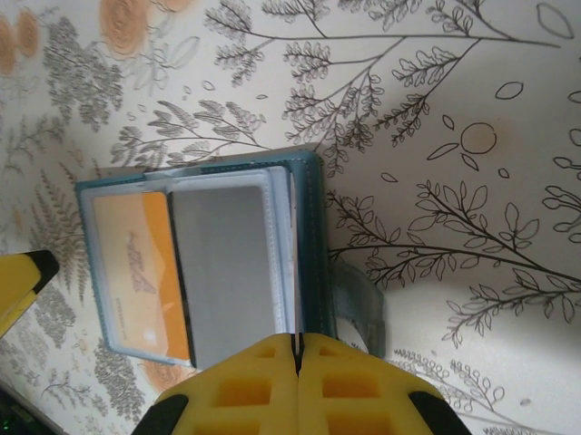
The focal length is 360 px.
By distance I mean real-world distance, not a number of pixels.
Q1. Now find how far the spot at pixel (217, 280) is from the spot at pixel (284, 246).
A1. Around 1.5 inches.

Q2. depth check: the spot at pixel (54, 131) vs the spot at pixel (542, 333), which is farther
A2. That's the spot at pixel (54, 131).

Q3. Please tell me the depth of the spot at pixel (502, 342) as seen from the camera.
A3. 4.1 inches.

Q4. Which of these is closer to the viewer: the spot at pixel (271, 360) or the spot at pixel (26, 40)?
A4. That's the spot at pixel (271, 360).

Q5. i need the depth for the spot at pixel (217, 280)
A5. Somewhere near 6.0 inches.

Q6. In this picture, how far from the camera is the spot at pixel (284, 246)?
A6. It's 5.2 inches away.

